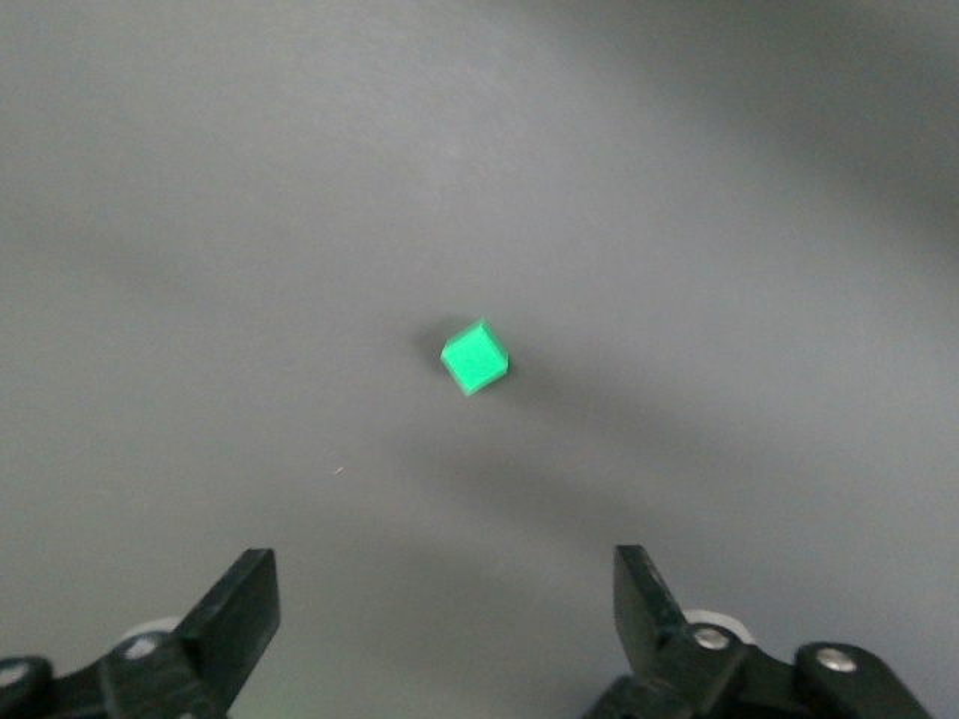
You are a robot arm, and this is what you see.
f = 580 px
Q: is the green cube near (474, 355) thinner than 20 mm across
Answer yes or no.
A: no
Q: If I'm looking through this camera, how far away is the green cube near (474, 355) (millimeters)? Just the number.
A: 429
